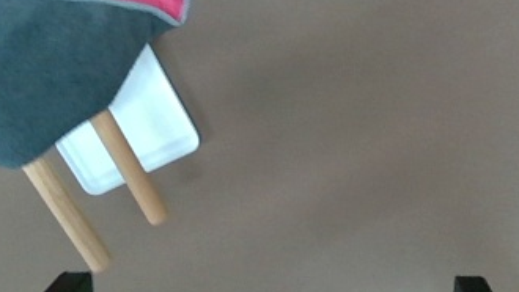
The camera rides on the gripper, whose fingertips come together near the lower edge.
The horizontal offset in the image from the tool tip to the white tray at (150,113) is 12.8 cm left.
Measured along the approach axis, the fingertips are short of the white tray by 34.4 cm.
